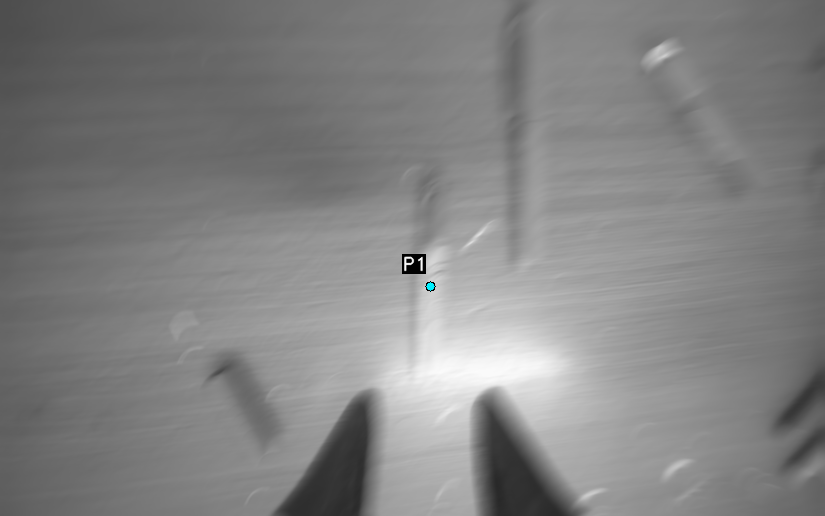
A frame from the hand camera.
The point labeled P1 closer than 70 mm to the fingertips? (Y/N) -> N
